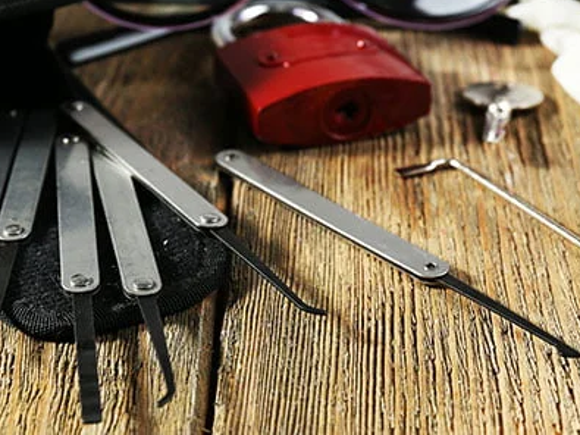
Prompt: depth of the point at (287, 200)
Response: 43.7 cm

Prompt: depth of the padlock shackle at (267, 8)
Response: 50.7 cm

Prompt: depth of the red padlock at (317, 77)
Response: 45.7 cm

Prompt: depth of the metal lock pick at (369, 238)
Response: 42.0 cm

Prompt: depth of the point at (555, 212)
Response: 44.2 cm

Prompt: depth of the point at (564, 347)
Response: 39.2 cm

